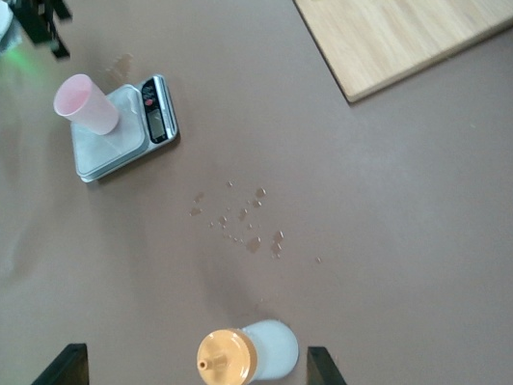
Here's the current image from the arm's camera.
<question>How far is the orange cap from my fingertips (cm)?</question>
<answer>18.1 centimetres, roughly.</answer>
